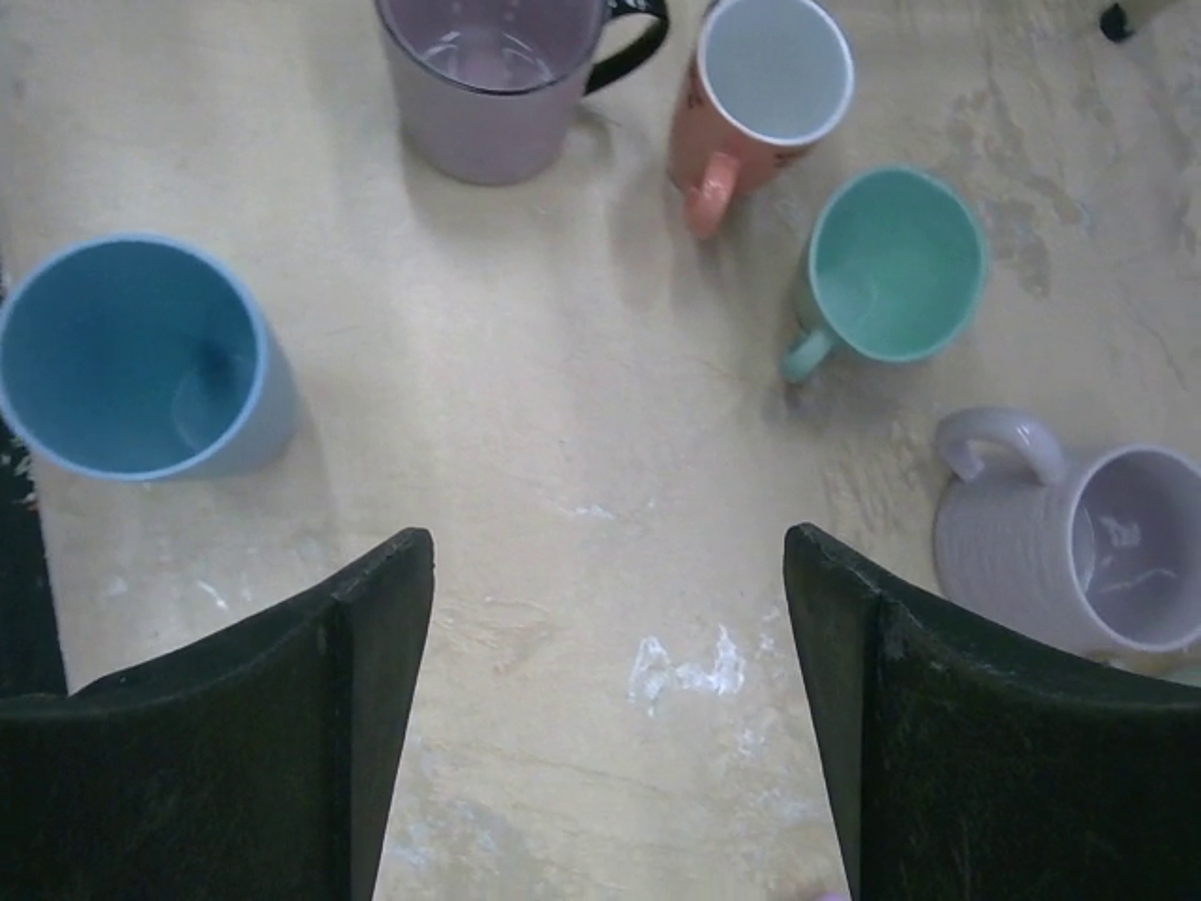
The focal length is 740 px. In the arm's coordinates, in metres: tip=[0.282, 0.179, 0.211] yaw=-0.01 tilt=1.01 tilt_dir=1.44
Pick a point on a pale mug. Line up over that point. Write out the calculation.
Pale mug: at (1064, 545)
Where the gripper would land: (527, 537)
Offset right in the image ≈ 0.222 m
Offset up in the image ≈ -0.004 m
Image right, in the arm's axes = (cos(yaw), sin(yaw)) = (cos(-0.01), sin(-0.01)) = (1.000, -0.010)
Image up, in the arm's axes = (-sin(yaw), cos(yaw)) = (0.010, 1.000)
Move = offset right × image right + offset up × image up = 0.222 × (1.000, -0.010) + (-0.004) × (0.010, 1.000) = (0.222, -0.006) m
New position = tip + move = (0.282, 0.179) + (0.222, -0.006) = (0.504, 0.173) m
Length of the move = √(0.222² + (-0.006)²) = 0.222 m
Lined up to begin with (within 0.02 m)? 0.222 ≥ 0.02, so no
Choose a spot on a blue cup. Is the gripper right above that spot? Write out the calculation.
Blue cup: at (143, 366)
Where the gripper would land: (527, 537)
Offset right in the image ≈ -0.153 m
Offset up in the image ≈ 0.065 m
Image right, in the arm's axes = (cos(yaw), sin(yaw)) = (cos(-0.01), sin(-0.01)) = (1.000, -0.010)
Image up, in the arm's axes = (-sin(yaw), cos(yaw)) = (0.010, 1.000)
Move = offset right × image right + offset up × image up = -0.153 × (1.000, -0.010) + 0.065 × (0.010, 1.000) = (-0.152, 0.067) m
New position = tip + move = (0.282, 0.179) + (-0.152, 0.067) = (0.130, 0.246) m
Length of the move = √((-0.152)² + 0.067²) = 0.166 m
Lined up (within 0.02 m)? 0.166 ≥ 0.02, so no
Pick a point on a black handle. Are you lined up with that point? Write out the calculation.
Black handle: at (640, 51)
Where the gripper would land: (527, 537)
Offset right in the image ≈ 0.046 m
Offset up in the image ≈ 0.221 m
Image right, in the arm's axes = (cos(yaw), sin(yaw)) = (cos(-0.01), sin(-0.01)) = (1.000, -0.010)
Image up, in the arm's axes = (-sin(yaw), cos(yaw)) = (0.010, 1.000)
Move = offset right × image right + offset up × image up = 0.046 × (1.000, -0.010) + 0.221 × (0.010, 1.000) = (0.048, 0.221) m
New position = tip + move = (0.282, 0.179) + (0.048, 0.221) = (0.330, 0.400) m
Length of the move = √(0.048² + 0.221²) = 0.226 m
Lined up (within 0.02 m)? 0.226 ≥ 0.02, so no
